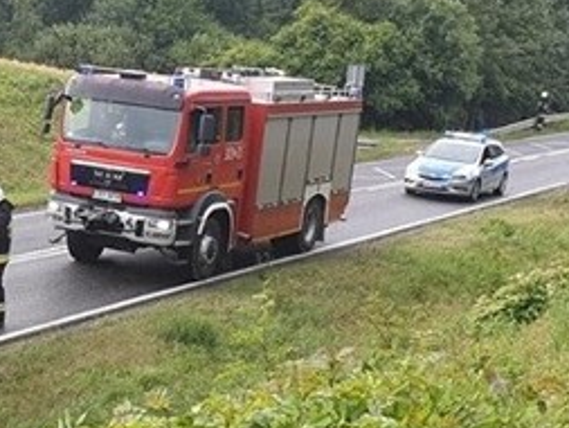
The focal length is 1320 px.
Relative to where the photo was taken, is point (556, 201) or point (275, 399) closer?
point (275, 399)

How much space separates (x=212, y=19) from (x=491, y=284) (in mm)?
60792

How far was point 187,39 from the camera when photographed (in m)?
73.1

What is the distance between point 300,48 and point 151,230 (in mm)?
34829

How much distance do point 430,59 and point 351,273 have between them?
3558 cm

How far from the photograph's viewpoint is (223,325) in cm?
1389

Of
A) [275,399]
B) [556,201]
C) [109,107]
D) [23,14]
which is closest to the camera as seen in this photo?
[275,399]

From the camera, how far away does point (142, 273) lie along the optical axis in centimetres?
1769

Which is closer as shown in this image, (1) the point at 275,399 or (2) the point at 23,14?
(1) the point at 275,399

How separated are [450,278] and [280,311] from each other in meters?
4.12

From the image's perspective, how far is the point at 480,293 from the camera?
55.6 feet

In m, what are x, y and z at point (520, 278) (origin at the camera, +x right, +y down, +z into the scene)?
(2.37, 0.67, 14.12)

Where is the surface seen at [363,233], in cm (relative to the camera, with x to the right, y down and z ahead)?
(129, 33, 2302)

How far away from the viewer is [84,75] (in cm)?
1712

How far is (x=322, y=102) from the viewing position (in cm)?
1978

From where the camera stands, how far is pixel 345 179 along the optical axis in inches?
837

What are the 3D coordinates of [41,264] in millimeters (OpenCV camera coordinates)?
(-3244, 674, 17518)

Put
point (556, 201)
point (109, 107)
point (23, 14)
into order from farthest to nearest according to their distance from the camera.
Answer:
point (23, 14) → point (556, 201) → point (109, 107)

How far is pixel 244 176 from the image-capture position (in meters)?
17.9

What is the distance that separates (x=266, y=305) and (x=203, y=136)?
858 centimetres

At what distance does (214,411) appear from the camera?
4238mm

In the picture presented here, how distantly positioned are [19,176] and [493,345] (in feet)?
63.6
